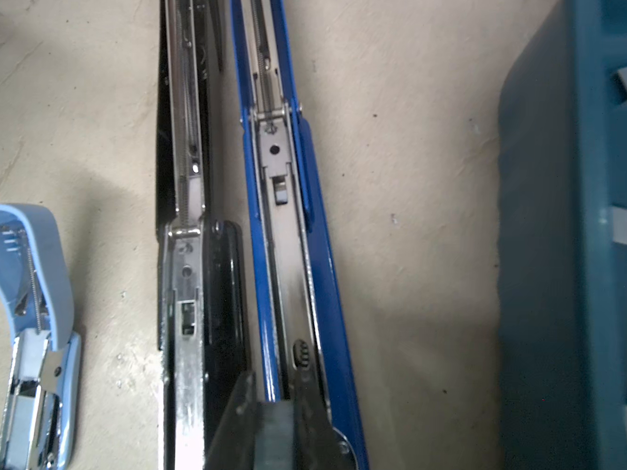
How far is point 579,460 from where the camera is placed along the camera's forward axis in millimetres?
78

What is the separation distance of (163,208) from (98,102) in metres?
0.088

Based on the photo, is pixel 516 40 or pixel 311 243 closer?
pixel 311 243

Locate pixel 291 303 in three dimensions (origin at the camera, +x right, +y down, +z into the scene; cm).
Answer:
(-0.9, 2.2, 11.3)

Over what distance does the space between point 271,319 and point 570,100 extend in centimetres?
10.1

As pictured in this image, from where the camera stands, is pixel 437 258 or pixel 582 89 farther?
pixel 437 258

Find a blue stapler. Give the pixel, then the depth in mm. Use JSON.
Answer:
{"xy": [309, 170], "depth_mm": 133}

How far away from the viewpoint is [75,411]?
5.32 inches

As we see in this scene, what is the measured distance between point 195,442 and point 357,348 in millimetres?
68

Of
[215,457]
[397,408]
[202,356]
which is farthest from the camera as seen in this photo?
[397,408]

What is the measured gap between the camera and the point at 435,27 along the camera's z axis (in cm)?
15.5

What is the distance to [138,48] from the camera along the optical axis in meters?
0.159

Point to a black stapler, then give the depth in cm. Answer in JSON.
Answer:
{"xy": [184, 277], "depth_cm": 11.5}

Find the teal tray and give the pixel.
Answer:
(535, 228)

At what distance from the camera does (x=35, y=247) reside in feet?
0.354

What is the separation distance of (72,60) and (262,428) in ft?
0.661

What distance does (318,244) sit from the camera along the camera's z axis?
0.130m

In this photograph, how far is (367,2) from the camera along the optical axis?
0.158 metres

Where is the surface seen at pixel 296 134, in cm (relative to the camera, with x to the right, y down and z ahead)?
(-0.7, -3.7, 12.1)

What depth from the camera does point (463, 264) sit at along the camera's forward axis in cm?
14.1
